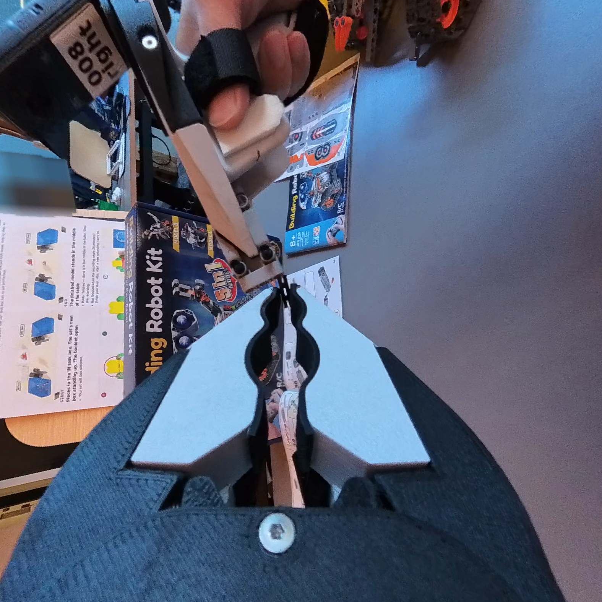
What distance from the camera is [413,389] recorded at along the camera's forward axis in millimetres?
81

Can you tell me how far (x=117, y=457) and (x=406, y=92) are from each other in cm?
42.7

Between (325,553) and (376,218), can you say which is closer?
(325,553)

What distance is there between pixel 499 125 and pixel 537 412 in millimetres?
243

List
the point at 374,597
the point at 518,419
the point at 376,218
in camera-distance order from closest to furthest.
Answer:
the point at 374,597
the point at 518,419
the point at 376,218

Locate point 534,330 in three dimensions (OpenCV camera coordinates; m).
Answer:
(0.183, 0.025, 0.252)

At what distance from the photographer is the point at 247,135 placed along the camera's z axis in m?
0.156

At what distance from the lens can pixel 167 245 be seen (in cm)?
38.2

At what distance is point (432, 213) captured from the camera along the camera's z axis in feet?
1.069

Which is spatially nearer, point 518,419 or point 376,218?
point 518,419

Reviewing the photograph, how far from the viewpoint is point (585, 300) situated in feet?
0.761

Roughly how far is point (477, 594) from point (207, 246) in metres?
0.424

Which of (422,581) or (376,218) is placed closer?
(422,581)

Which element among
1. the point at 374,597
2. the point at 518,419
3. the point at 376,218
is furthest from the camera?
the point at 376,218

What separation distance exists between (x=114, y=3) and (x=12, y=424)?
0.465 m

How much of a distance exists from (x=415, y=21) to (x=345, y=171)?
15.0 centimetres

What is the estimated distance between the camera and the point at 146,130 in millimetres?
1896

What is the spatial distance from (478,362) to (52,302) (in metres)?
0.526

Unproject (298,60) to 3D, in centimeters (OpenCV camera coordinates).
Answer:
(-0.2, -13.5, 18.3)

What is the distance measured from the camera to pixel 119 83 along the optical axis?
1.965 metres

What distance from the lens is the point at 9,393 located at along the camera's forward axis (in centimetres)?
36.8

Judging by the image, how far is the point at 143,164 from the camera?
6.051 feet

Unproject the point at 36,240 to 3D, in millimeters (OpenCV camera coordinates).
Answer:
(-379, -85, 427)
